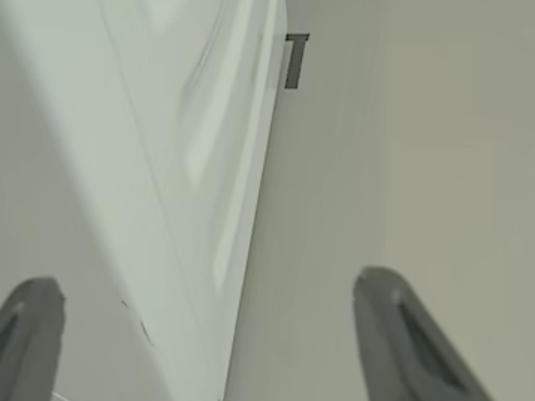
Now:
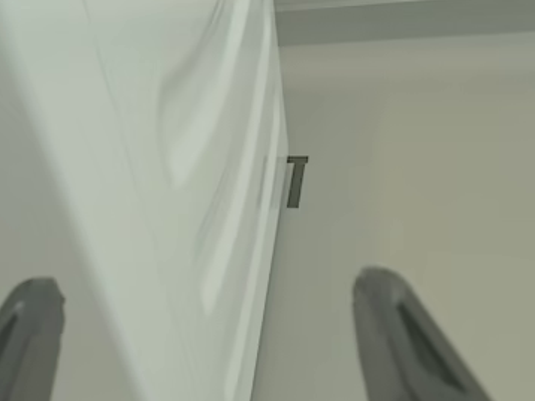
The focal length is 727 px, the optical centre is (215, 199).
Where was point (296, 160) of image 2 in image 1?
[296, 38]
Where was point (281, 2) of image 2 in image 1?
out of view
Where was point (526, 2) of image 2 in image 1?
out of view
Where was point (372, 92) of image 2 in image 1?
out of view
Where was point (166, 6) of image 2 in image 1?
out of view
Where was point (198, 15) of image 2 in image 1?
out of view
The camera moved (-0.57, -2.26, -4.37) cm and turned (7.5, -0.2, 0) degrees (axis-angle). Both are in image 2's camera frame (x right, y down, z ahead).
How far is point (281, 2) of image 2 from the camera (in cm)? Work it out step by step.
Same point in image 1: out of view, so can't triangulate
Depth ≈ 79.9 cm
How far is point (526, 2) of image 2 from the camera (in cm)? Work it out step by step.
Same point in image 1: out of view, so can't triangulate
Depth ≈ 89.1 cm
